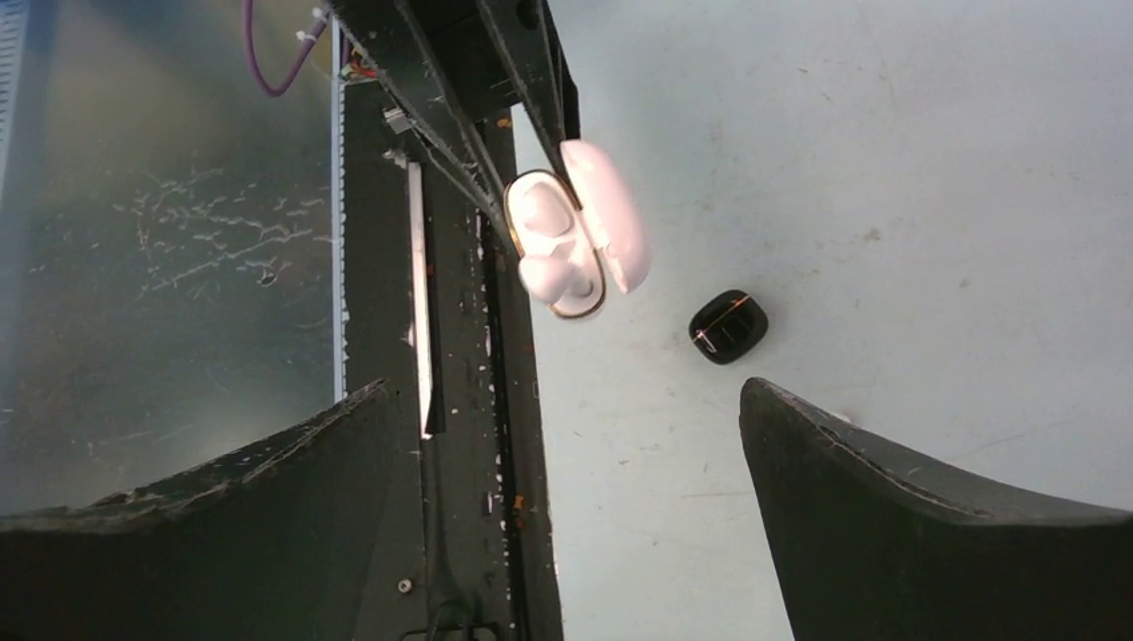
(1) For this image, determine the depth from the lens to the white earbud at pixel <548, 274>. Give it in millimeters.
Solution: 179 millimeters.
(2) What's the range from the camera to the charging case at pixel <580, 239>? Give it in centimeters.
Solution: 18.7 centimeters.
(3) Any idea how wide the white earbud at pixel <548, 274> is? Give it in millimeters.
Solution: 15 millimeters.
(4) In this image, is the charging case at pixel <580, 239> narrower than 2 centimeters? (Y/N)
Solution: N.
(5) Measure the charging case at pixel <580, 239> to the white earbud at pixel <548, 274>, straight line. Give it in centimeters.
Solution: 1.8 centimeters.
